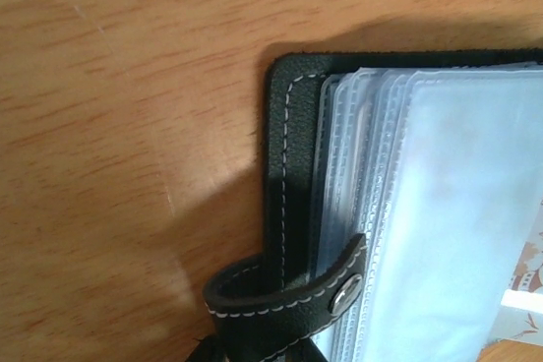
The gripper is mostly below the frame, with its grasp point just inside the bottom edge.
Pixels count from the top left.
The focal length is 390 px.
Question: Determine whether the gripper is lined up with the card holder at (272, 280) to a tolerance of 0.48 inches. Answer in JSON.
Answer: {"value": false}

